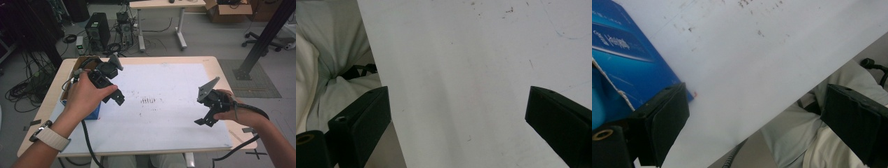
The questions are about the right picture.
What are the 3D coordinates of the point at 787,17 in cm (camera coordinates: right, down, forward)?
(9.7, -13.8, 31.1)

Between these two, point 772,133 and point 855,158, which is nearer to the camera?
point 855,158

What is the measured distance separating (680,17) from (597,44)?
0.171m

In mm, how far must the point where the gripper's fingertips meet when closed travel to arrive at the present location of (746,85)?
211

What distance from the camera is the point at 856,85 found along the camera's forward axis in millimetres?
438

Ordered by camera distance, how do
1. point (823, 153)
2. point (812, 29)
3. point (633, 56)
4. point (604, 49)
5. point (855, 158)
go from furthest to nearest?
point (823, 153), point (855, 158), point (812, 29), point (633, 56), point (604, 49)

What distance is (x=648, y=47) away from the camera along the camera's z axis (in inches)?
11.43

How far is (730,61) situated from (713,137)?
170 millimetres

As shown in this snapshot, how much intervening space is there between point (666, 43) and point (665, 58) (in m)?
0.032

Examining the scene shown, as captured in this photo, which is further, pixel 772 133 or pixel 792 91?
pixel 772 133

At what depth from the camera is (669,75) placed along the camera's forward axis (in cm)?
29.2

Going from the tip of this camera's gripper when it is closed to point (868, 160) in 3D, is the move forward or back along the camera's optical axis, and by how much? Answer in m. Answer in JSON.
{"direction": "back", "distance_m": 0.048}

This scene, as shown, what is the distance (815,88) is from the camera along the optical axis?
1.668 feet

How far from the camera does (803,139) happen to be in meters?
0.445

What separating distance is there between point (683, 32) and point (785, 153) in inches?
17.22

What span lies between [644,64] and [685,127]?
0.535 ft

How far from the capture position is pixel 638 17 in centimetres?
31.5

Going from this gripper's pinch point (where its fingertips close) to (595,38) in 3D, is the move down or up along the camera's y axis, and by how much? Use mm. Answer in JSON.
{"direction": "up", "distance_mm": 62}

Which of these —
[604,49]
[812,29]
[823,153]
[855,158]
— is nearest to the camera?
[604,49]

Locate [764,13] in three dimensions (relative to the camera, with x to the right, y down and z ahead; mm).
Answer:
(49, -145, 311)

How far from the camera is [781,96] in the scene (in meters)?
0.326

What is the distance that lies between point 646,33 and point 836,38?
1.308 ft

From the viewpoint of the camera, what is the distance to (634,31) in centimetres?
28.3

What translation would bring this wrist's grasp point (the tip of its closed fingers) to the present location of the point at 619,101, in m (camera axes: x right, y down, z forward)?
(-0.163, 0.014, 0.078)

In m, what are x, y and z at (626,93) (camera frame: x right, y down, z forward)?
(-0.126, 0.011, 0.167)

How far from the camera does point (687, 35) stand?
31.6 cm
